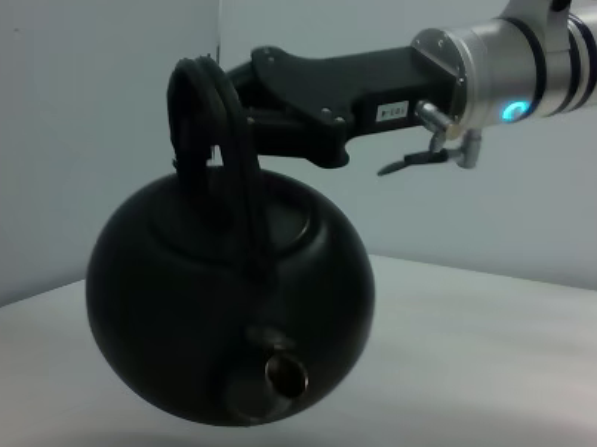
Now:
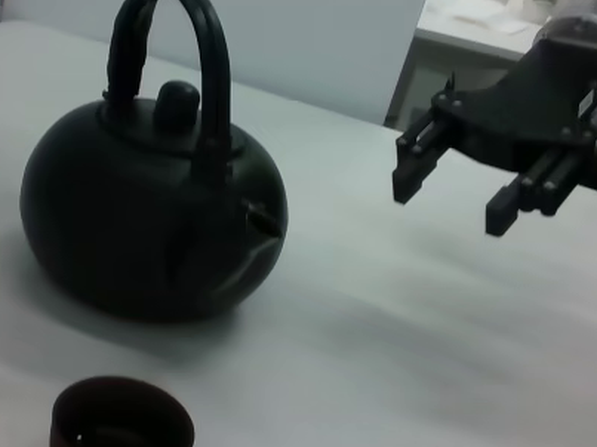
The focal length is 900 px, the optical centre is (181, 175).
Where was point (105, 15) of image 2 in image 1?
hidden
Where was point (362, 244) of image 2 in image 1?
[576, 399]
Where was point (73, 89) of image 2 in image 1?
hidden
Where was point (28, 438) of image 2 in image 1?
out of view
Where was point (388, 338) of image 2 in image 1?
out of view
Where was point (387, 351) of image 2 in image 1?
out of view
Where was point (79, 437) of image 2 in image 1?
out of view
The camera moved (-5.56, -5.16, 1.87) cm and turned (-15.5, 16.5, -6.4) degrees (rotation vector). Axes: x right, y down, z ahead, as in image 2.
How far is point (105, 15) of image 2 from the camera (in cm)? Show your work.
Match in image 1: hidden, so can't triangulate
Depth ≈ 89.5 cm
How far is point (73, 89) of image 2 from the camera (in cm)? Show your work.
Match in image 1: hidden, so can't triangulate
Depth ≈ 74.8 cm
